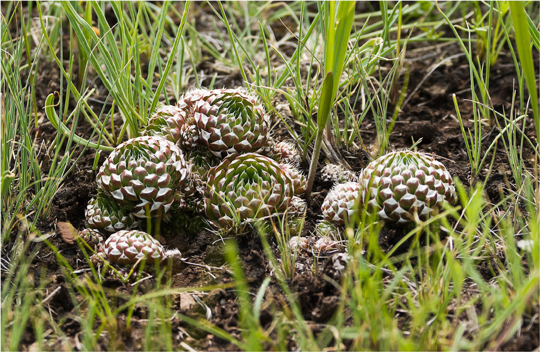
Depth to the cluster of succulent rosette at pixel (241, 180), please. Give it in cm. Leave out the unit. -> 39.5
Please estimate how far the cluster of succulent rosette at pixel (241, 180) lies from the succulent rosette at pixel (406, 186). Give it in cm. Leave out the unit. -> 8.9
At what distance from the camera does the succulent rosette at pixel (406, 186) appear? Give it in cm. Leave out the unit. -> 37.7
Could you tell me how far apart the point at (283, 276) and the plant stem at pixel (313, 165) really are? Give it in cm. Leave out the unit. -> 8.0
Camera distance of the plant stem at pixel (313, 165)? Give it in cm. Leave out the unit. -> 42.3
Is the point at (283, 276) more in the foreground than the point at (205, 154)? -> Yes
